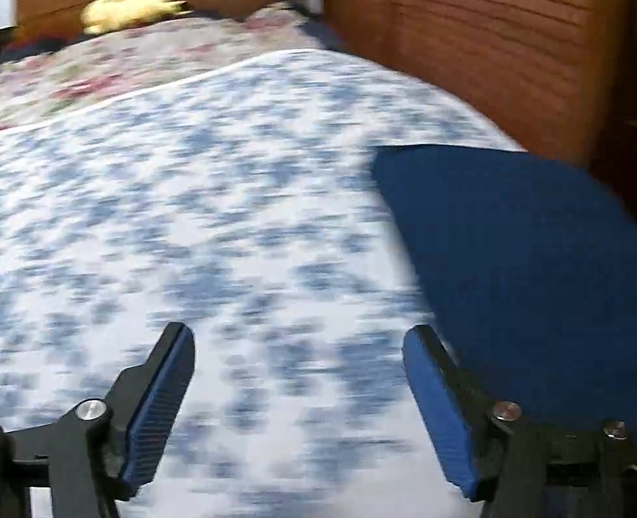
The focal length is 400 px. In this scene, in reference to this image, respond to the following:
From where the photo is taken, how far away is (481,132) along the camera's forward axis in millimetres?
481

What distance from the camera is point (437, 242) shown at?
0.29 m

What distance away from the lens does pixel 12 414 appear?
0.685 feet

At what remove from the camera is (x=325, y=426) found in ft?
0.65

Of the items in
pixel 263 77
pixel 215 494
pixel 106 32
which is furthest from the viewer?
pixel 106 32

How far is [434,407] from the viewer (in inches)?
3.52

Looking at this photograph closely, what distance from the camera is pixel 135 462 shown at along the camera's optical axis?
6.6 cm

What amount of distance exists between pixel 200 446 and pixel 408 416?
108 millimetres

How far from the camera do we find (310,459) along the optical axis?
0.18 meters

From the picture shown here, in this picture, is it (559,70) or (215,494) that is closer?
(215,494)

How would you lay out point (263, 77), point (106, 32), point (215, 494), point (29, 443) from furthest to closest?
point (106, 32)
point (263, 77)
point (215, 494)
point (29, 443)

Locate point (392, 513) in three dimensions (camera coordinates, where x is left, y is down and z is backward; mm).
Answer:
(-34, 116, -161)

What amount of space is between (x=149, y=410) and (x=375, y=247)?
244mm

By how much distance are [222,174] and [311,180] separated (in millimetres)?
99

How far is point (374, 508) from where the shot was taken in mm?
163

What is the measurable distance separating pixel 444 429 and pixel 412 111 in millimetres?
492

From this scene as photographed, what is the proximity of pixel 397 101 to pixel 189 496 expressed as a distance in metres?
0.52

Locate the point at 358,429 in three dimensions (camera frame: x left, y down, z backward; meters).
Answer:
(-0.020, 0.085, -0.195)

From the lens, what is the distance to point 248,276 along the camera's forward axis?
0.30 m

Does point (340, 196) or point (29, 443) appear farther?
point (340, 196)

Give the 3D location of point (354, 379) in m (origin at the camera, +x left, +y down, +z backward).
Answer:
(-0.019, 0.065, -0.218)

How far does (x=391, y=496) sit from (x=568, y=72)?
46.6cm

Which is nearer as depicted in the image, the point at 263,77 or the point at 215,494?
the point at 215,494
